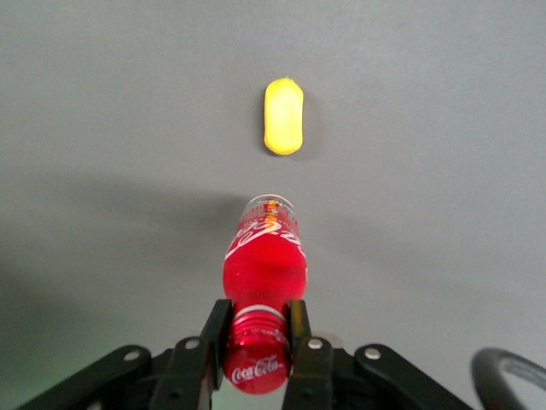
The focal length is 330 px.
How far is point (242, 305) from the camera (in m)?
0.14
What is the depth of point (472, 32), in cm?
37.1
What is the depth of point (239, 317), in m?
0.13
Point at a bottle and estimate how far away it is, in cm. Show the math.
Position in the image: (264, 262)
Opposite edges: (225, 294), (303, 294)
Size in the image = 303 - 225 = 78 px
Physical size ≈ 3.8 cm
Depth = focal length · physical size / size in the image = 330 · 3.8 / 78 = 16.1 cm
